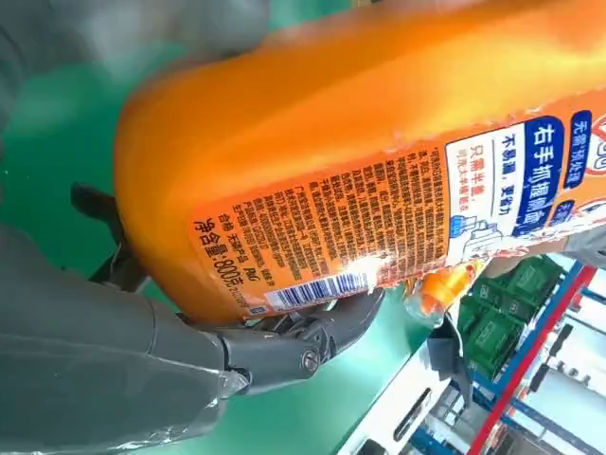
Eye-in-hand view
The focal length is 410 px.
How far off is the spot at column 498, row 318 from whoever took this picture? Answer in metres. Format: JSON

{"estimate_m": 2.572}

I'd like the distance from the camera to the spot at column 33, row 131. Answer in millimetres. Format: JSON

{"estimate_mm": 187}

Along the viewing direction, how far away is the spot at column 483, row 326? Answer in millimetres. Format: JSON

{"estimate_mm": 2559}

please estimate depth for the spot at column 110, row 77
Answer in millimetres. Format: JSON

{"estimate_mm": 202}

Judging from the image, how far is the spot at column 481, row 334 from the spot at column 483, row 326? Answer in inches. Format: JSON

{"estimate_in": 2.1}

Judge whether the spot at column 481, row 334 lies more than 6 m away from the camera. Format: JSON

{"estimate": false}

